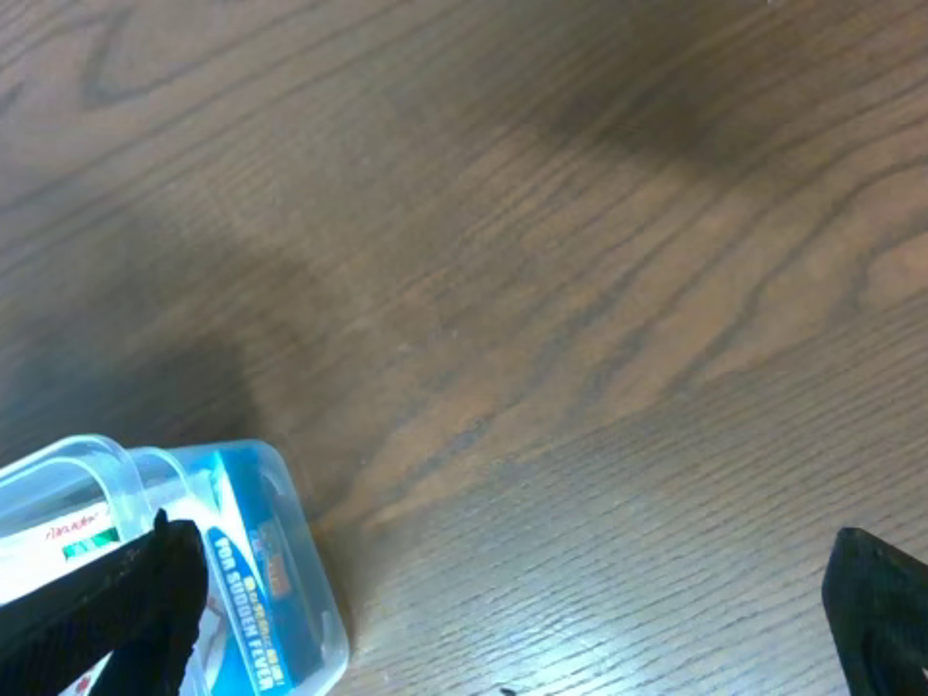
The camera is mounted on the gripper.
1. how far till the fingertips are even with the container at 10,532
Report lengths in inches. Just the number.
3.9
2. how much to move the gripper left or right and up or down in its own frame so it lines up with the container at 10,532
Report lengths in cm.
17.8 left, then 8.0 down
